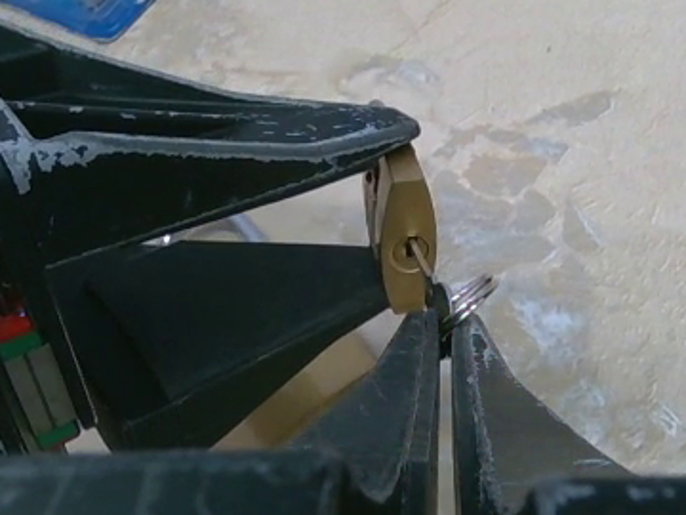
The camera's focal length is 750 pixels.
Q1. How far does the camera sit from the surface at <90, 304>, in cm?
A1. 18.2

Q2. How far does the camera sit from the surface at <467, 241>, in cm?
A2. 26.5

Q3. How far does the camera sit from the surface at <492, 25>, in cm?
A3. 31.5

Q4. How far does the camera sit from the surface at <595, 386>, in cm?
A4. 22.1

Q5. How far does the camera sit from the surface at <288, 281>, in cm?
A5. 18.4

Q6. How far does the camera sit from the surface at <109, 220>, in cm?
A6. 13.2

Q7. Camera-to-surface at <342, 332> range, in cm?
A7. 17.8

